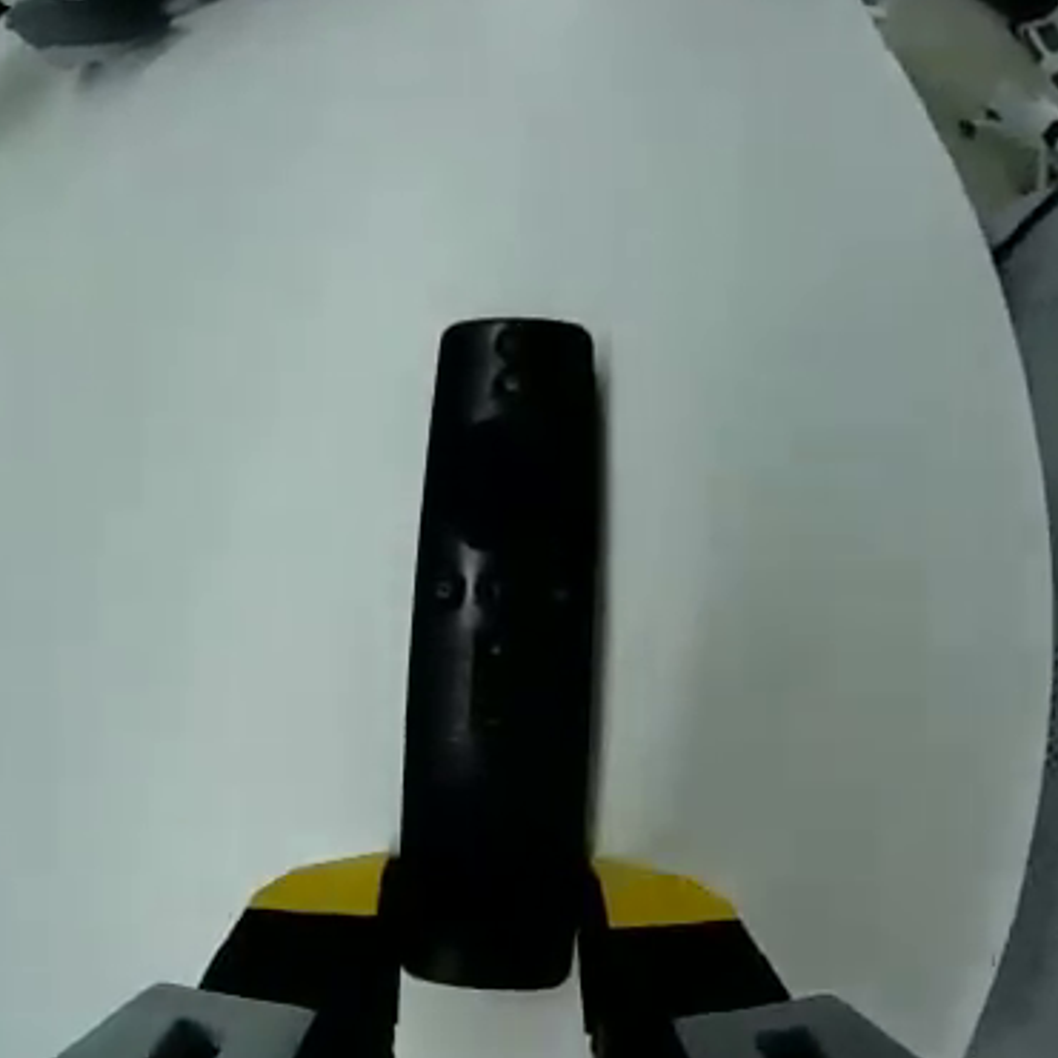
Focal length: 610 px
A grasp on the long black remote control seen at (498, 653) requires a jaw opening of about 4 centimetres.
Between the long black remote control seen at (498, 653) and the white table seen at (72, 541), the distance is 14 centimetres.
